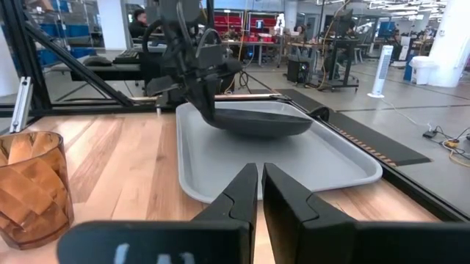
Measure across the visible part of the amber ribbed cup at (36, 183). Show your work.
Physical span ≈ 13.1 cm
Opposite edges: (36, 132), (36, 246)
Span in pixels = 246 − 132 = 114 px
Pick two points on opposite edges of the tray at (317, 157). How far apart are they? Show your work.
Physical span ≈ 33.3 cm
Opposite edges: (177, 153), (355, 146)
Span in pixels = √((355 − 177)² + (153 − 146)²) = 178 px
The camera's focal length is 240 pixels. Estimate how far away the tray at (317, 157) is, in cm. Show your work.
Distance from the camera = focal length × physical span / span in pixels = 240 × 33.3 / 178 = 44.9 cm
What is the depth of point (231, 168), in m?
0.421
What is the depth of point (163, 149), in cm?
48.1
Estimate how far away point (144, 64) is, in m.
1.207
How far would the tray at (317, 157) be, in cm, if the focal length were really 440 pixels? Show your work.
Distance from the camera = focal length × physical span / span in pixels = 440 × 33.3 / 178 = 82.3 cm
